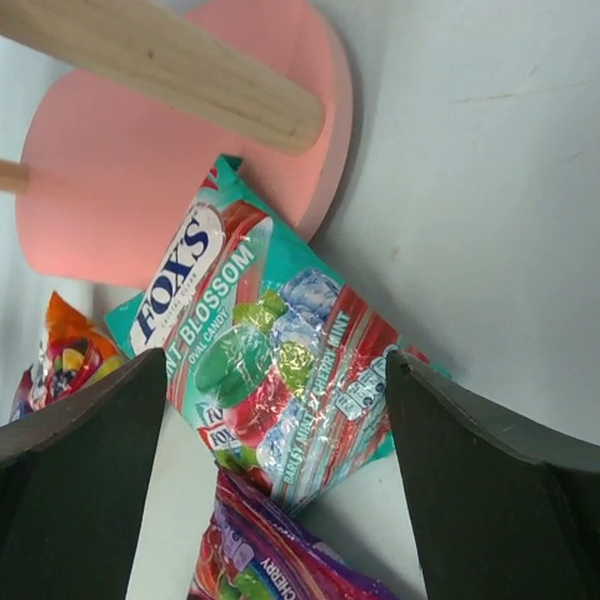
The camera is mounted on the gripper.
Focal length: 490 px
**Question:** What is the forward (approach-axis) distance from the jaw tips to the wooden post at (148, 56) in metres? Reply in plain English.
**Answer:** Ignoring sideways offset, the wooden post at (148, 56) is ahead of the fingertips along the gripper's axis by 0.081 metres.

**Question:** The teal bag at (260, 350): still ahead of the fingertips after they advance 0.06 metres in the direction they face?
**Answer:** No

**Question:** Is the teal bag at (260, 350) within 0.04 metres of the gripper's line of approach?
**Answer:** No

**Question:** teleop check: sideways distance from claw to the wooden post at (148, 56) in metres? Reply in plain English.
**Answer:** The left-right offset of the wooden post at (148, 56) with respect to the end effector is 0.041 metres left.

